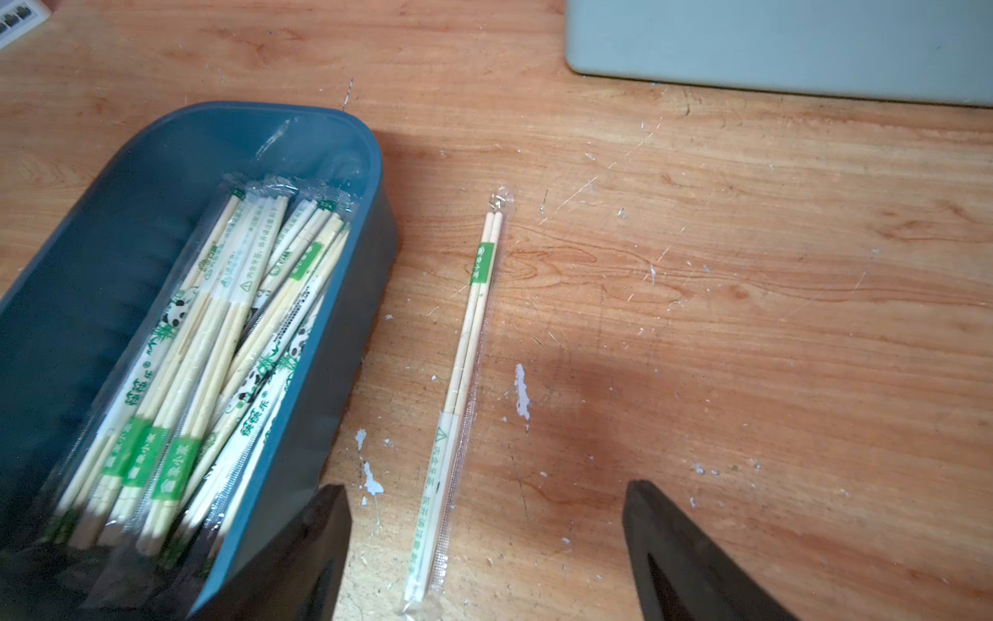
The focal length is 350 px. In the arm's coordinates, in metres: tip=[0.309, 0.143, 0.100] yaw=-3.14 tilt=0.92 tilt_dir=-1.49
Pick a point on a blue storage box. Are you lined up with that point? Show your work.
Blue storage box: pixel (77, 302)
Where the gripper would land if lowered vertically: (505, 494)
Gap right in the picture ≈ -0.232 m
Gap up in the picture ≈ 0.085 m
Picture right, in the arm's axes = (cos(yaw), sin(yaw)) = (cos(-3.14), sin(-3.14)) = (-1.000, -0.002)
Picture up, in the arm's axes = (-sin(yaw), cos(yaw)) = (0.002, -1.000)
Move = gap right * picture right + gap up * picture up = -0.232 * (-1.000, -0.002) + 0.085 * (0.002, -1.000) = (0.232, -0.085) m
Goal = tip + move = (0.309, 0.143) + (0.232, -0.085) = (0.541, 0.058) m
Distance to move = sqrt(0.232^2 + (-0.085)^2) = 0.247 m
Lined up (within 0.02 m)? 0.247 >= 0.02, so no
